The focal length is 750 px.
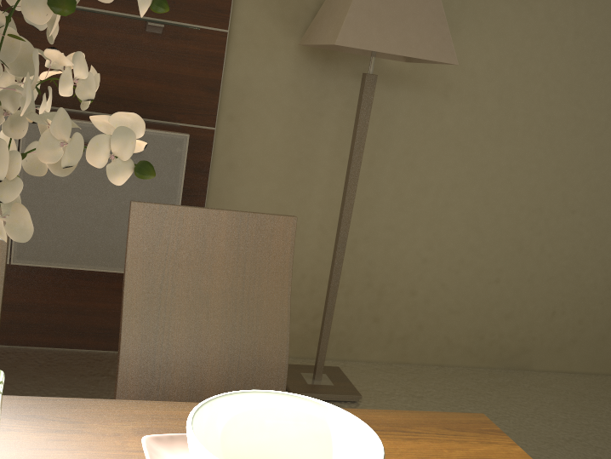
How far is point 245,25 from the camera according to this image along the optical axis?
320cm

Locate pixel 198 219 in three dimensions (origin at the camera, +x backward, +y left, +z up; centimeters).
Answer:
(-154, 22, 2)

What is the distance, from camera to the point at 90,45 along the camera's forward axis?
3.00m

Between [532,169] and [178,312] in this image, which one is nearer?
[178,312]

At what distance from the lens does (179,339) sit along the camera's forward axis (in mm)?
1511

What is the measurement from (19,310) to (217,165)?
3.46 ft

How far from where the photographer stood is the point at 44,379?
116 inches

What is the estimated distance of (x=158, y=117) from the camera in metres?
3.14

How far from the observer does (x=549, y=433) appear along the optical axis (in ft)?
10.7

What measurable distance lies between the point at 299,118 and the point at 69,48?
1.02 meters

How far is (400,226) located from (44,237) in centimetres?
165

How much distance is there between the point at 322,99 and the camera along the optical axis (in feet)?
11.0

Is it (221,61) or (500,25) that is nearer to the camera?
(221,61)

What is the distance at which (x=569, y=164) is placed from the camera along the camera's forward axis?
379 centimetres

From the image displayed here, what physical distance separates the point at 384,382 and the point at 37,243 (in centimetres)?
168

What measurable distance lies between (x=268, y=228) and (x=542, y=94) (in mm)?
2471

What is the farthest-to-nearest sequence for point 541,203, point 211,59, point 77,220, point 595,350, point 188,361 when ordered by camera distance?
point 595,350
point 541,203
point 211,59
point 77,220
point 188,361

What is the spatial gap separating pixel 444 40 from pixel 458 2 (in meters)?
0.64

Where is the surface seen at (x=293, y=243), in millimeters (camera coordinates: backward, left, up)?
(-1613, 27, -31)

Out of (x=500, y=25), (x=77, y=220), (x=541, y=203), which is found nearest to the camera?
(x=77, y=220)

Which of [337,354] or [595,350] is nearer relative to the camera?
[337,354]

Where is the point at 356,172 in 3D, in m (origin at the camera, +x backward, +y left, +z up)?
(-3.13, -0.21, 0.23)

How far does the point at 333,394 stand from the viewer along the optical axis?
10.5ft
